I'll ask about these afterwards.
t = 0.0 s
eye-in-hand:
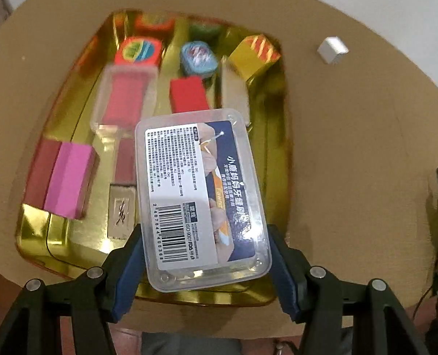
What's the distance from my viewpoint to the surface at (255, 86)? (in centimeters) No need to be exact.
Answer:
21
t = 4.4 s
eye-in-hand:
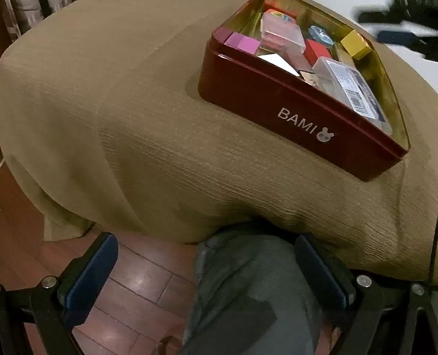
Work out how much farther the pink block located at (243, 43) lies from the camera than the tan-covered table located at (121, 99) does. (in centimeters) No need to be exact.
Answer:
3
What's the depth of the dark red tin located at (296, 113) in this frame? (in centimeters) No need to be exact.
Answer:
13
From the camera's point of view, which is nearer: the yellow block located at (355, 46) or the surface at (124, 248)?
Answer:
yellow block located at (355, 46)
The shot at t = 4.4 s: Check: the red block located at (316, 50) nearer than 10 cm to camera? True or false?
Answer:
false
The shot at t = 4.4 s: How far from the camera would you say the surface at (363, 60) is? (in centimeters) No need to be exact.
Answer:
23
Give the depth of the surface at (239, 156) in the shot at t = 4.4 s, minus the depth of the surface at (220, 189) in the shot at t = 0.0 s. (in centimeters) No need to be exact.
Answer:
5
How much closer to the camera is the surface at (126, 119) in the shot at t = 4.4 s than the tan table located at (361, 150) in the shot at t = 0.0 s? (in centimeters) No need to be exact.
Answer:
8
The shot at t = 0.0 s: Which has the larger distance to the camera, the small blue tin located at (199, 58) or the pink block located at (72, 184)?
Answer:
small blue tin
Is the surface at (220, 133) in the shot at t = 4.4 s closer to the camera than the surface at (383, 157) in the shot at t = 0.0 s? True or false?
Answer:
true
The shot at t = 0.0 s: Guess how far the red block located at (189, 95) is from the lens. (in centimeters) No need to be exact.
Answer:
17
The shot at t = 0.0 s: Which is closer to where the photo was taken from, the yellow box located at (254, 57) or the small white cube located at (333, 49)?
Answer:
yellow box
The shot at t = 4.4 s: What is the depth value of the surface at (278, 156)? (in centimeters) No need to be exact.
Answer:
15
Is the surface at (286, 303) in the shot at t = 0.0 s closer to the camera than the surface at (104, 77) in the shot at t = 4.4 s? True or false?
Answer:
true
